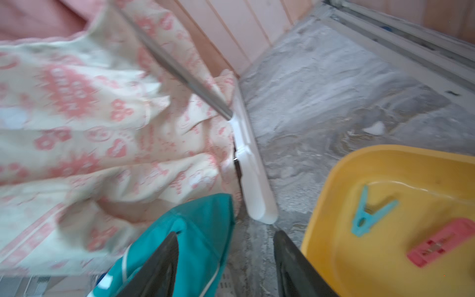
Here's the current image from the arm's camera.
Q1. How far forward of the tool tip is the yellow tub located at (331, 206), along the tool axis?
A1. 8.1cm

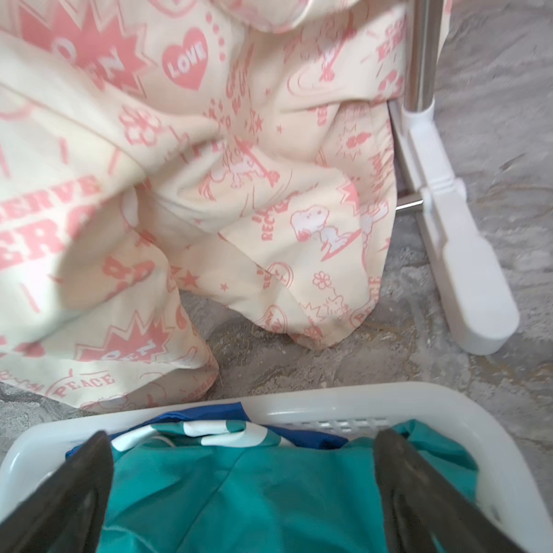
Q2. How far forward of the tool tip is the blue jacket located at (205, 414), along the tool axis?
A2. 6.3cm

